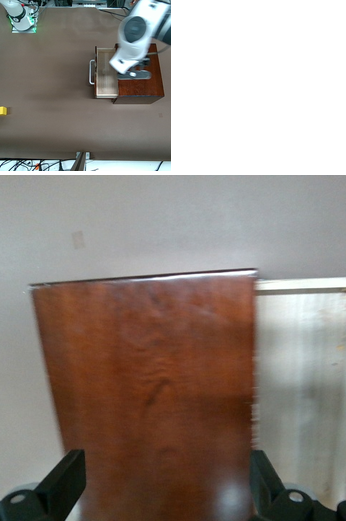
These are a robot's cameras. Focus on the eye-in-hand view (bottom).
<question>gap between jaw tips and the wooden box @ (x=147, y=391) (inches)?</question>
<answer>6.5</answer>
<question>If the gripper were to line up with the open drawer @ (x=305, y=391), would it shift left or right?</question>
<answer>right</answer>
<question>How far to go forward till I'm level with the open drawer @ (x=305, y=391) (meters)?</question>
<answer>0.200</answer>
